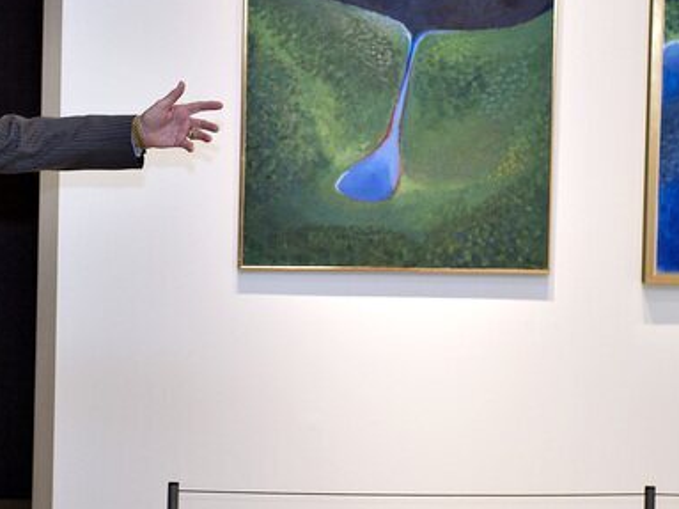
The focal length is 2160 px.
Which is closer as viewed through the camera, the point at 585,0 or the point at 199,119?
the point at 199,119

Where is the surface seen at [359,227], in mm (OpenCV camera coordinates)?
(58, -79, 6417)

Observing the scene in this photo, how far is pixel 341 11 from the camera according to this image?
6.38 meters

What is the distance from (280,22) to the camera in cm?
635

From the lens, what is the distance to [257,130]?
6.36m

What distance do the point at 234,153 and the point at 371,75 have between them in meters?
0.46

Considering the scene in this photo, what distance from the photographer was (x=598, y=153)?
655 cm

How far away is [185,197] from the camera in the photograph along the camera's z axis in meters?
6.38

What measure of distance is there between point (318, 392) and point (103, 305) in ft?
2.27

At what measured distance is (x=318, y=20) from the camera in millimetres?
6365

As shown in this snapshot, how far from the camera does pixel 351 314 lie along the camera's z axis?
255 inches

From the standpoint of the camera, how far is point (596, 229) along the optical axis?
655 cm

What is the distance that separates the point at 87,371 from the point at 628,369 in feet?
5.35

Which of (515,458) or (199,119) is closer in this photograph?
(199,119)

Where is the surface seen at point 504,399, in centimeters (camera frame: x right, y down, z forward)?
(50, 44, 654)

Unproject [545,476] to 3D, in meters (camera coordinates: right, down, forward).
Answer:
(0.62, 0.67, 6.56)

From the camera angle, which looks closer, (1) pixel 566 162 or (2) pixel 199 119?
(2) pixel 199 119

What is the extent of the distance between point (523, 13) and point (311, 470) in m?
1.51

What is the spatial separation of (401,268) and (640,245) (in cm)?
74

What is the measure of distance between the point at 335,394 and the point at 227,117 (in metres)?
0.89

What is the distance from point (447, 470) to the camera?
6527 millimetres
